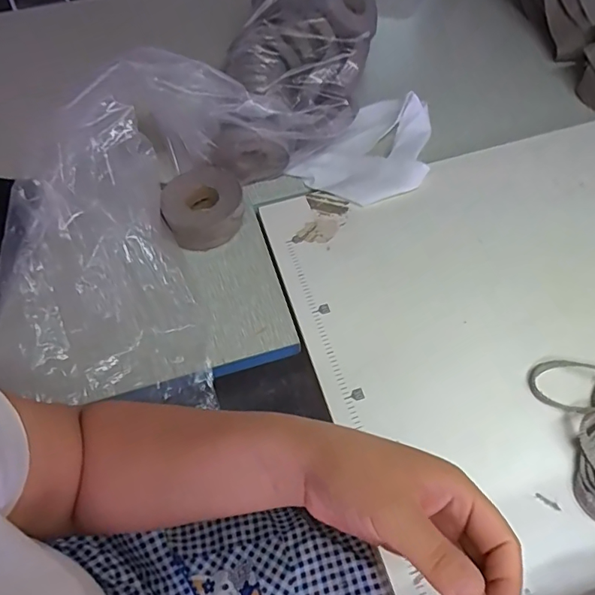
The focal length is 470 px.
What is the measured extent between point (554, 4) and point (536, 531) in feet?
2.442

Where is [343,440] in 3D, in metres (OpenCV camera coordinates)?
(0.027, 0.083, 0.274)

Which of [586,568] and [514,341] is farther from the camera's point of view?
[514,341]

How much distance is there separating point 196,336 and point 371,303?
0.187 meters

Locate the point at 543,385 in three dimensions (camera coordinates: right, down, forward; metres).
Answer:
(0.228, 0.082, 0.436)

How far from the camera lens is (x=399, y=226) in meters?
0.554

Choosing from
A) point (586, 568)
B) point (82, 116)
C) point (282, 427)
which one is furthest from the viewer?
point (82, 116)

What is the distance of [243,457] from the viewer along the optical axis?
1.003 feet

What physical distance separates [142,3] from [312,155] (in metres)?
0.589

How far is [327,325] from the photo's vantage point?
489mm

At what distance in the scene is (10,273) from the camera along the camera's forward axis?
470mm

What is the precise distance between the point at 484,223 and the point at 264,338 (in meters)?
0.293

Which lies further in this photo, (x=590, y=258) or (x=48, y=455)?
(x=590, y=258)

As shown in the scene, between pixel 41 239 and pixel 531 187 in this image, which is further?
pixel 531 187

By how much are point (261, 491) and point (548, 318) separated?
1.156 ft

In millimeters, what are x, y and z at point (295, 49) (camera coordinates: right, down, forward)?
(-2, -324, 614)

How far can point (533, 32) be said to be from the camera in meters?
0.738

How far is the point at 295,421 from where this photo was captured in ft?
0.981

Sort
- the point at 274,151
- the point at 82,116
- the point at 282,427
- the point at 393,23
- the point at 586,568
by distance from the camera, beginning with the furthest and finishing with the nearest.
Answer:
the point at 393,23 > the point at 274,151 > the point at 82,116 > the point at 586,568 > the point at 282,427

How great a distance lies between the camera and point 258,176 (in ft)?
1.953

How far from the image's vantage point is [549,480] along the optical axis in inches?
15.57

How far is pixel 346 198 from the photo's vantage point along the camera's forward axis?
1.882 ft

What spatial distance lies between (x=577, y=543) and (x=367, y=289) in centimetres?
28.5
